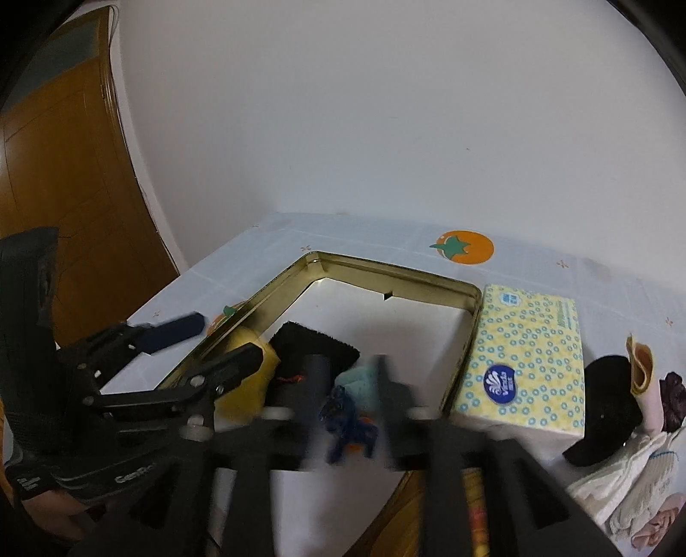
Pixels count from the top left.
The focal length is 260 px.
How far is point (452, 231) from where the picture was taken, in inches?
From the lens, point (452, 231) is about 14.1 in away.

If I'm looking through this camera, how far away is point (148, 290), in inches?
Point (148, 290) sits 57.5 in from the camera.

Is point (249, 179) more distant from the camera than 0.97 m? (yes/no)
No

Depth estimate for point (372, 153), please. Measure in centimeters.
Along the camera's viewing axis, point (372, 153) is 35.6 cm out.

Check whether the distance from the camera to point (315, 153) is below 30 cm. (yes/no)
No

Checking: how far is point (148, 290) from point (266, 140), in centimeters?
The distance from point (148, 290) to point (266, 140) is 160.3 cm.

